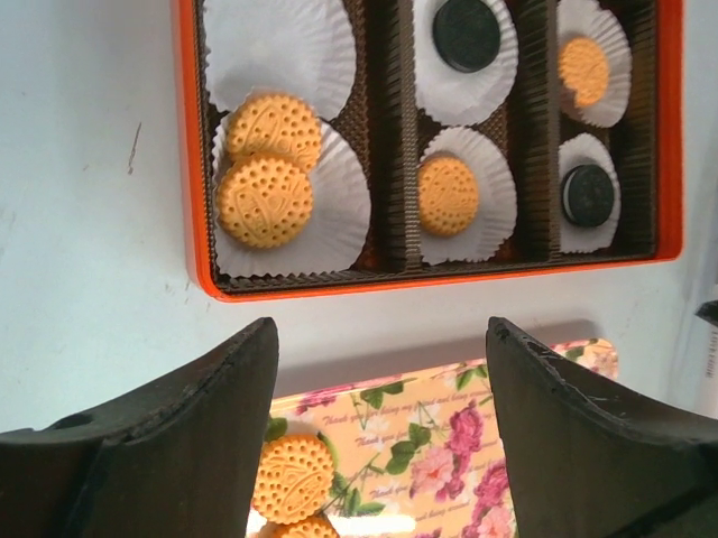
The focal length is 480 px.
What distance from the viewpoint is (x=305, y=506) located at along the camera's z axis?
269 millimetres

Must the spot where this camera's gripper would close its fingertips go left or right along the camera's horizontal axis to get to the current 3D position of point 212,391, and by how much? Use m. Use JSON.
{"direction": "left", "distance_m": 0.035}

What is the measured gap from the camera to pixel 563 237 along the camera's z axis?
1.127ft

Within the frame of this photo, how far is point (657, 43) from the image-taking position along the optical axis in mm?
326

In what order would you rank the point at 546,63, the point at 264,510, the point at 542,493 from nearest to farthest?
the point at 542,493
the point at 264,510
the point at 546,63

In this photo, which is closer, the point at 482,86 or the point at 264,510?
the point at 264,510

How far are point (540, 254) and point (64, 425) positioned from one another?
27.9 centimetres

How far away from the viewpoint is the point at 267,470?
259 mm

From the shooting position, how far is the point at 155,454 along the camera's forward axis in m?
0.072

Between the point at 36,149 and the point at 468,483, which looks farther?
the point at 468,483

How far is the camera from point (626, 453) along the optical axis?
0.197 ft

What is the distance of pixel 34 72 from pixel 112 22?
0.042 metres

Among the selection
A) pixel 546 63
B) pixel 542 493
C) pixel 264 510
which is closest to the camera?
pixel 542 493

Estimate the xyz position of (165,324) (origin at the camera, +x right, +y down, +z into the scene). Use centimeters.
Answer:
(-9.7, 2.8, 24.9)

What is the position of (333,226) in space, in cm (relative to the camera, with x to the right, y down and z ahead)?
(-1.4, -2.3, 26.7)

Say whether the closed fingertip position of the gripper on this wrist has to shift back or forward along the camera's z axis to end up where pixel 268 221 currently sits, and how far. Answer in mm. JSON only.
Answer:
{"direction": "forward", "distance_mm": 98}

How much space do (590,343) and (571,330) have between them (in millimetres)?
17

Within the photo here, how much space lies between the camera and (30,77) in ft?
0.725

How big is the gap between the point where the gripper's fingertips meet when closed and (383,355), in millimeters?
155

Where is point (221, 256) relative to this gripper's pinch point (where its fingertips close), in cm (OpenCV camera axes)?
(-7.4, -2.5, 9.2)

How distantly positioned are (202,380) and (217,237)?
0.152 m

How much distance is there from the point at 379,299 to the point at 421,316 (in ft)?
0.106

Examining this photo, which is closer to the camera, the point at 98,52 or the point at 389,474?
the point at 98,52

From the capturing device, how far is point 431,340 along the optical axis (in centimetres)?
31.4

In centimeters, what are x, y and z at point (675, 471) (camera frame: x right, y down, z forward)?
(3.4, 2.2, 5.0)

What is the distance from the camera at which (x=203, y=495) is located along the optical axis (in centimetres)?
9.0

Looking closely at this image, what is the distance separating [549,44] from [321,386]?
0.250 metres
